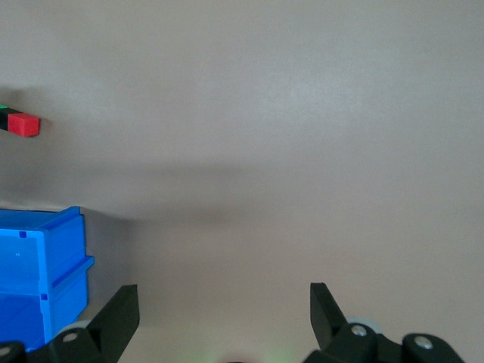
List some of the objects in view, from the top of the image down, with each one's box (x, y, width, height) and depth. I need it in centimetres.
red cube: [8, 113, 32, 24], 57.0 cm
blue plastic bin: [0, 206, 94, 145], 50.4 cm

